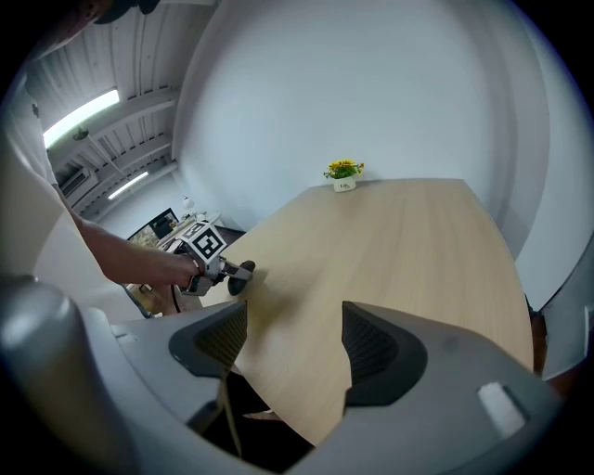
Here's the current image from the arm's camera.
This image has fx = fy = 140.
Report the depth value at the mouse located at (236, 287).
about 0.346 m
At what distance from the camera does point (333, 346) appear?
about 0.189 m
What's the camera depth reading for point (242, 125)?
about 1.052 m
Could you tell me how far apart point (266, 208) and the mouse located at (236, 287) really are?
about 1.332 m
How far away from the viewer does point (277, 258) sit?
about 0.445 m
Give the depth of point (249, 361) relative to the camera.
about 0.202 m
